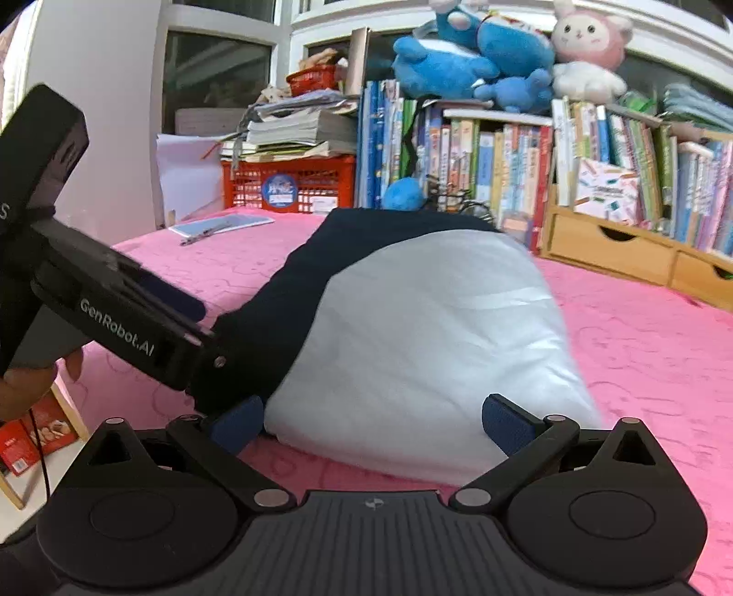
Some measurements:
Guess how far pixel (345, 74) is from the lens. approx. 22.5 inches
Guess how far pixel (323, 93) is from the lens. approx. 21.1 inches
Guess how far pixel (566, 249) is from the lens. approx. 19.6 inches
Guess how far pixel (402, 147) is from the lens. approx. 22.6 inches
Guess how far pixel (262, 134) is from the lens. approx. 23.7 inches
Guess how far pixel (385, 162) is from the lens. approx. 23.2 inches
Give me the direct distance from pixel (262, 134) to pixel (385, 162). approx. 10.3 inches
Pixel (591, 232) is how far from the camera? approx. 18.4 inches
